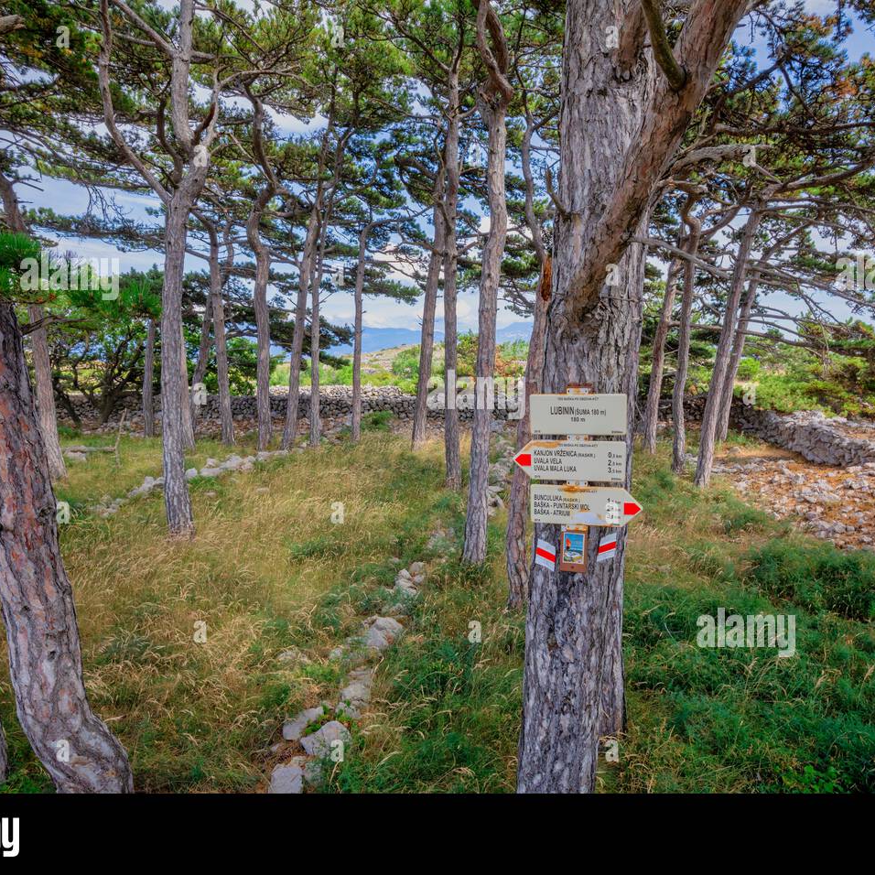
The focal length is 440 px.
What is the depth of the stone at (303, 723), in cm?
349.6
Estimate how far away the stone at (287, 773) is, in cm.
299.6
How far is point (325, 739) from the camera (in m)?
3.270
